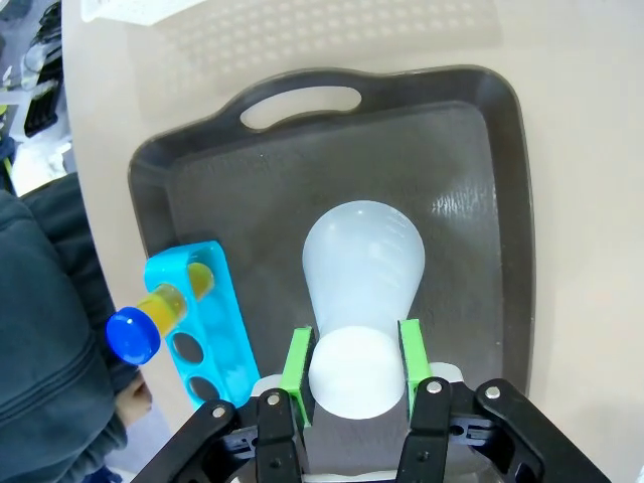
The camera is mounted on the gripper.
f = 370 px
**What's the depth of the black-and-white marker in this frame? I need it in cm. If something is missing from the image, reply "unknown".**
unknown

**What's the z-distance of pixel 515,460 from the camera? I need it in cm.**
7.8

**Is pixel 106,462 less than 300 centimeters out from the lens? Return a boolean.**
true

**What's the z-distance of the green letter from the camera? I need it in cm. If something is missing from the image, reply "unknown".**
unknown

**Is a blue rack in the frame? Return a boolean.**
true

